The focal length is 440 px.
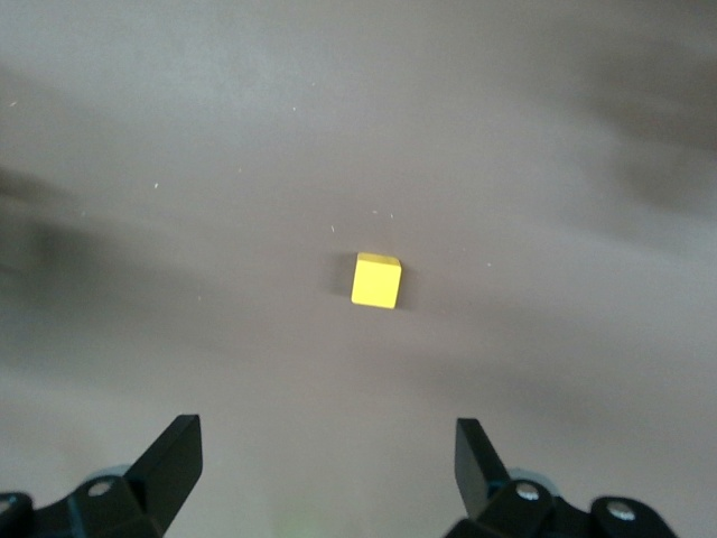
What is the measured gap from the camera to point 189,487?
141mm

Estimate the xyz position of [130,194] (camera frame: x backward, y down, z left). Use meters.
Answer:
(-0.524, -0.093, 0.281)

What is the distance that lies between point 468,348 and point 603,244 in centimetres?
20.1

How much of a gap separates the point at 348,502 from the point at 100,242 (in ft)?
1.583

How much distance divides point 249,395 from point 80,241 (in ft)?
0.953

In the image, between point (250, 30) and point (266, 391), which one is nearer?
point (250, 30)

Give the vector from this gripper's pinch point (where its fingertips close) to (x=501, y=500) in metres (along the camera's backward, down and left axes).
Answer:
(0.061, -0.005, -0.044)

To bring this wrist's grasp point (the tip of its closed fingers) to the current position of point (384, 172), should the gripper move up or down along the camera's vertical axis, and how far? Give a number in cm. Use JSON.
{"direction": "up", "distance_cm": 17.4}

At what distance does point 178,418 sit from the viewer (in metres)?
0.143

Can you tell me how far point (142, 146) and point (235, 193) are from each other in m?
0.122

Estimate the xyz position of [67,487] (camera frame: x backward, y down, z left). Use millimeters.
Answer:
(-628, 316, 429)

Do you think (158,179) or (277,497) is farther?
(277,497)

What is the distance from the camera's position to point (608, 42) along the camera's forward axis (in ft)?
1.508

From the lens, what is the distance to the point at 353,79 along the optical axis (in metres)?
0.482

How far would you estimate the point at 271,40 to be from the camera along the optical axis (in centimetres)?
47.7

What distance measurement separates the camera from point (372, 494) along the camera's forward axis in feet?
1.981

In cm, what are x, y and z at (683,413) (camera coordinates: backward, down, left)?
(-55.2, 18.3, -41.4)

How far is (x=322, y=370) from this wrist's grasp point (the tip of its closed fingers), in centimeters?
40.9

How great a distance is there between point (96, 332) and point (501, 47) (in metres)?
0.605

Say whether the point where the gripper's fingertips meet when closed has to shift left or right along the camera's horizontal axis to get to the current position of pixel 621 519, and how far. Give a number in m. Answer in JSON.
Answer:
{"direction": "right", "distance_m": 0.067}

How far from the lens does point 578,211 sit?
502 mm

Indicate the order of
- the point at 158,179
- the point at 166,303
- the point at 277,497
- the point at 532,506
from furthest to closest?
the point at 277,497 > the point at 166,303 > the point at 158,179 > the point at 532,506

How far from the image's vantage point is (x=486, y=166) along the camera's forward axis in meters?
0.496

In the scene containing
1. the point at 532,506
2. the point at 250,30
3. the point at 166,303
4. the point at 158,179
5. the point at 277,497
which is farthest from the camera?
the point at 277,497

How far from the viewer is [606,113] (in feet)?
1.562

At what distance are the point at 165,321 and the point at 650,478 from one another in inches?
26.60

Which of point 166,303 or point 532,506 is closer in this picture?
point 532,506
